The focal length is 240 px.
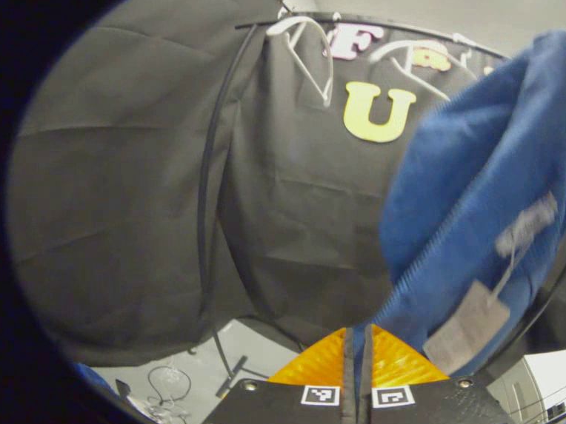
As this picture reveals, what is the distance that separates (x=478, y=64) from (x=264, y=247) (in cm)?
146.0

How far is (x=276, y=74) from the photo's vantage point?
0.92m

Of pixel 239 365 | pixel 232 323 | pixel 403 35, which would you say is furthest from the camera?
pixel 232 323

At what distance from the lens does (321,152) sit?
94.1 cm

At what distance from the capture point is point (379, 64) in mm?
826

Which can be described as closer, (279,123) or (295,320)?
(279,123)

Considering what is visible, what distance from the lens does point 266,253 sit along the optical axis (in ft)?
3.56

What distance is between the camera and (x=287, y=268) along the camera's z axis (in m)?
1.07

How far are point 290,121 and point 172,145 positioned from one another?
504 mm

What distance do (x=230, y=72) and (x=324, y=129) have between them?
1.936ft

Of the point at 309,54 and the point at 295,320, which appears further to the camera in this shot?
the point at 295,320

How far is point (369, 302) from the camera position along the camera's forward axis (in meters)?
0.98

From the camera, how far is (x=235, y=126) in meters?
1.02

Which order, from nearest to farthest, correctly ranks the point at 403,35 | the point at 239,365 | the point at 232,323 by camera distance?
the point at 403,35
the point at 239,365
the point at 232,323

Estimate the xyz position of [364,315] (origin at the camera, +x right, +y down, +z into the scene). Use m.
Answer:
(0.363, 0.583, 1.009)

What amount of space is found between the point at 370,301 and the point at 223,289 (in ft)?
2.42

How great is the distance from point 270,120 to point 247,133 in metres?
0.12

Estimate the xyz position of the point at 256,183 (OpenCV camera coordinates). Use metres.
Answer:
(-0.117, -0.134, 1.015)

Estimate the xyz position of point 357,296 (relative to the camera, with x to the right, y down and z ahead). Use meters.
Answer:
(0.320, 0.448, 0.994)

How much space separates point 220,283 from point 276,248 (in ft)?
1.26

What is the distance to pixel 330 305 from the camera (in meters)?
1.06

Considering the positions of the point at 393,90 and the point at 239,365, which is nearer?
the point at 393,90

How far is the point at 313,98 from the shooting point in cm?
93.0
